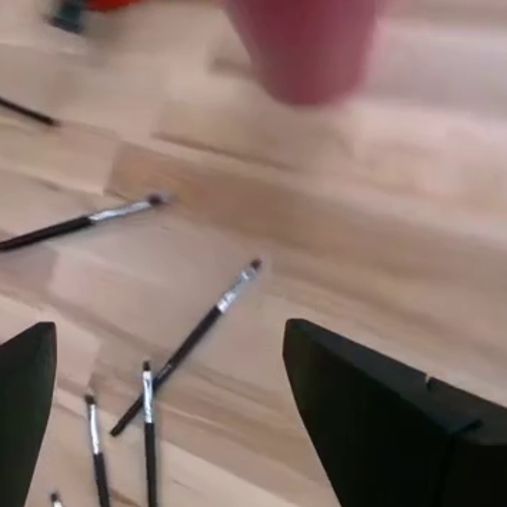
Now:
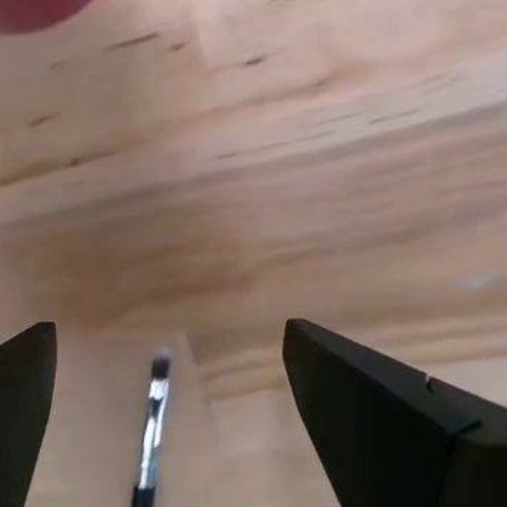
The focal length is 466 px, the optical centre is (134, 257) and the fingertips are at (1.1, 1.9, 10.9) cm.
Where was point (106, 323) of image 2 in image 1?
[249, 236]
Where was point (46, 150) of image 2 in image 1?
[266, 155]
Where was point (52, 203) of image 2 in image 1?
[255, 176]
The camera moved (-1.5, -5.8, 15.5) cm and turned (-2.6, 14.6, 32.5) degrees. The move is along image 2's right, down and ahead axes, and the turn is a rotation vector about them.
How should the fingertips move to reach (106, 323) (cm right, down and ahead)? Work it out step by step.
Same point in image 1: (249, 236)
Lens distortion: small
Without the rotation = (249, 236) rotated by (2.6, -14.6, -32.5) degrees = (100, 192)
Disparity in y = 192 - 323 = -131 px
Pixels from centre = 192 - 257 = -65 px
Depth = (focal length * move down - pixels from centre * move ahead) / disparity = (466 * (-5.8) - (-65) * 15.5) / (-131) = (-2702.8 - (-1007.5)) / (-131) = -1695.3 / (-131) = 12.9 cm
Right of the camera = (x - centre x) * depth / focal length = (106 - 134) * 12.9 / 466 = -0.8 cm
Down from the camera = (y - centre y) * depth / focal length = (323 - 257) * 12.9 / 466 = 1.8 cm
From the fingertips = (right, down, depth) - fingertips = (-0.8, 1.8, 12.9) - (1.1, 1.9, 10.9) = (-1.9, -0.1, 2.0) cm
Would closing now pinch that exact spot? no
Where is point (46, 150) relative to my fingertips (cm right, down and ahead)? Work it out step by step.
Same point in image 1: (266, 155)
Lens distortion: small
Without the rotation = (266, 155) rotated by (2.6, -14.6, -32.5) degrees = (71, 114)
Disparity in y = 114 - 150 = -36 px
Pixels from centre = 114 - 257 = -143 px
Depth = (focal length * move down - pixels from centre * move ahead) / disparity = (466 * (-5.8) - (-143) * 15.5) / (-36) = (-2702.8 - (-2216.5)) / (-36) = -486.3 / (-36) = 13.5 cm
Right of the camera = (x - centre x) * depth / focal length = (46 - 134) * 13.5 / 466 = -2.5 cm
Down from the camera = (y - centre y) * depth / focal length = (150 - 257) * 13.5 / 466 = -3.1 cm
From the fingertips = (right, down, depth) - fingertips = (-2.5, -3.1, 13.5) - (1.1, 1.9, 10.9) = (-3.6, -5.0, 2.6) cm
Would closing now pinch that exact spot? no
